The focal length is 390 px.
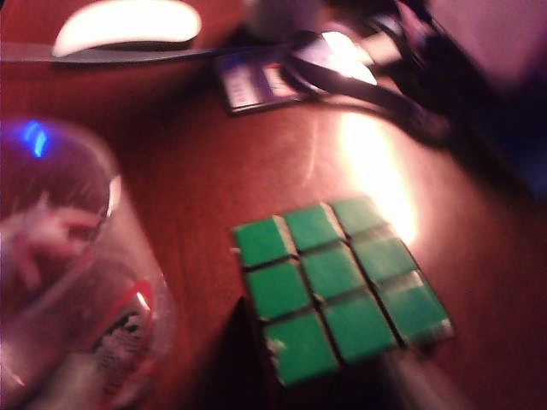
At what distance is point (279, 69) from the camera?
28.9 centimetres

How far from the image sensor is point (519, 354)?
0.17 meters

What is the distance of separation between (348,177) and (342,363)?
13.7 centimetres

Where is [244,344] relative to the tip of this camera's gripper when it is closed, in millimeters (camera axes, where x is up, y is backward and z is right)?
(-25, -77, -6)

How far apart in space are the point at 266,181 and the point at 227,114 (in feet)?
0.21

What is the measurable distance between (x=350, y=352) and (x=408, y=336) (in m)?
0.02

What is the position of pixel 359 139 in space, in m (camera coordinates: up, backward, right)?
(0.042, -0.252, 0.052)

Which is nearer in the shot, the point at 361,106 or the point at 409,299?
the point at 409,299

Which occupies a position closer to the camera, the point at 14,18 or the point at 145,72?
the point at 145,72

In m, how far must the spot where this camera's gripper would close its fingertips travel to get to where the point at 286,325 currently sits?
0.02

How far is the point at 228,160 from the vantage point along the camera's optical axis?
0.791 ft

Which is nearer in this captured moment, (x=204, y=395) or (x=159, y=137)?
(x=204, y=395)

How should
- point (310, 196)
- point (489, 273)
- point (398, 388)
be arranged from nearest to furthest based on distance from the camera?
point (398, 388) < point (489, 273) < point (310, 196)

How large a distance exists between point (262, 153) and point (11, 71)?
8.43 inches

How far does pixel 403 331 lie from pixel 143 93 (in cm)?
24.3

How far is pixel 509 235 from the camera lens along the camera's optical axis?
208 millimetres

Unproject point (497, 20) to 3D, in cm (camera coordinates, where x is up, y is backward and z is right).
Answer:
(10.8, -22.9, 12.9)

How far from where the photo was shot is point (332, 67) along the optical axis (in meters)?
0.29

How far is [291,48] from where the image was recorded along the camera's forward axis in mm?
303

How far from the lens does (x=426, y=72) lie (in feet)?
0.89

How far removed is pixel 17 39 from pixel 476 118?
14.34 inches

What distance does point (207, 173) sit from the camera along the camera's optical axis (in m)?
0.23

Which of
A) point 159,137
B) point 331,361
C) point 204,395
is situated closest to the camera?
point 331,361

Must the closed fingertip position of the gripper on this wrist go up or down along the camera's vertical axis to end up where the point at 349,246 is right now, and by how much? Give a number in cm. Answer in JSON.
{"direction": "up", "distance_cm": 2.2}

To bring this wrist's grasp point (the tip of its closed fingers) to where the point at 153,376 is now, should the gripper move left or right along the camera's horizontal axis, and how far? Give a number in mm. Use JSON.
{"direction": "left", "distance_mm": 43}

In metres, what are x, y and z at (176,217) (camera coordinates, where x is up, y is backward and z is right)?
(-0.008, -0.214, -0.056)

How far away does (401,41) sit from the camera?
0.29m
